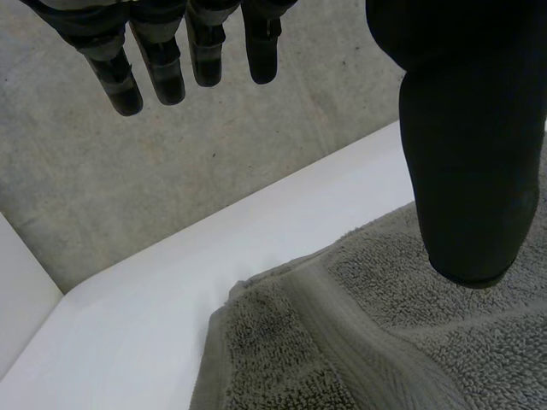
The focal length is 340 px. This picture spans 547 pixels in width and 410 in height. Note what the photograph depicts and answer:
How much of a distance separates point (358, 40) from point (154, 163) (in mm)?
458

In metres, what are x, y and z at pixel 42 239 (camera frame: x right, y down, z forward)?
(-0.408, 0.056, 0.584)

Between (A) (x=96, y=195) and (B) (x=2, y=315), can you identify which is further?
(A) (x=96, y=195)

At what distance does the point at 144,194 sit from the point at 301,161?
305mm

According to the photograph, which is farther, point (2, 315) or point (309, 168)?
point (309, 168)

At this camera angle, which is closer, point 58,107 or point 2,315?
point 2,315

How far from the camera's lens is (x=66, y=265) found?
60.3cm

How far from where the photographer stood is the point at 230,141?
0.631 m

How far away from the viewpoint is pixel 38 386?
1.106 feet

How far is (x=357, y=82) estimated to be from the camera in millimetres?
671

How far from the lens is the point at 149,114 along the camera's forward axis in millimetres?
586

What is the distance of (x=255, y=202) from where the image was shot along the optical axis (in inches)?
23.67

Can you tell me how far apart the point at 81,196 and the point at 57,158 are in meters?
0.074

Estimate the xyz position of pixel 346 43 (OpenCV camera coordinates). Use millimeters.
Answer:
(140, -321, 648)

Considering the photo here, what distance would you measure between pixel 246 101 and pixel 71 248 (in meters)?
0.416

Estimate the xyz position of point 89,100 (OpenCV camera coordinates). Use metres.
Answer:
(-0.310, -0.180, 0.558)

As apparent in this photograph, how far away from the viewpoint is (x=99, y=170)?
58.4 centimetres

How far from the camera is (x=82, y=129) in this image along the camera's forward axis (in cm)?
56.4

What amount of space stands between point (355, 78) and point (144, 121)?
41.5 cm

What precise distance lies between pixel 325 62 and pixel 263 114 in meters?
0.157

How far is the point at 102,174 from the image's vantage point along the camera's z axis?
587 millimetres
